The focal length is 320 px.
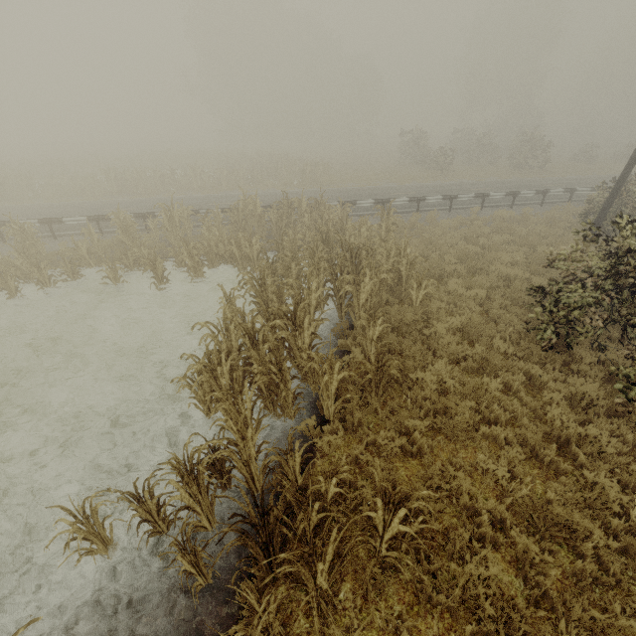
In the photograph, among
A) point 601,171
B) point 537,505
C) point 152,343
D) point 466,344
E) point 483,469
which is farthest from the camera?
point 601,171

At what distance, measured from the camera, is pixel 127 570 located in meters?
4.31

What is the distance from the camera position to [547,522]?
4.05 metres

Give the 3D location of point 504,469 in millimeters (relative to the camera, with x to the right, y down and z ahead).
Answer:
(2898, 2357, 4945)

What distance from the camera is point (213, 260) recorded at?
12.4 m

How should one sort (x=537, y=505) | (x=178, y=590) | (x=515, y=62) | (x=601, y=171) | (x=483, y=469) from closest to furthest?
1. (x=178, y=590)
2. (x=537, y=505)
3. (x=483, y=469)
4. (x=601, y=171)
5. (x=515, y=62)

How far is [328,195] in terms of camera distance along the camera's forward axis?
2106 cm

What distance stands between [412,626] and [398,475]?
165cm

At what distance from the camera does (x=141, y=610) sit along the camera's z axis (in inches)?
155

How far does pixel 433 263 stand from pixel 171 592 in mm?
10655

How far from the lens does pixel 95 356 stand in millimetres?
8828

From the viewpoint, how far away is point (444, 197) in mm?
17859

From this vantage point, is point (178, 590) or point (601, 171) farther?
point (601, 171)

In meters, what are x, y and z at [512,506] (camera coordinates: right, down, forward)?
(2.91, 2.82, 4.77)

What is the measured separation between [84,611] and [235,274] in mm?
10544

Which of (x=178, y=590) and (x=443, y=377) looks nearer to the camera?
(x=178, y=590)

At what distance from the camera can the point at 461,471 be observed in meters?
4.80

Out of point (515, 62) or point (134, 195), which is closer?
point (134, 195)

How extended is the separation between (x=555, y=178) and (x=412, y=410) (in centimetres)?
3007
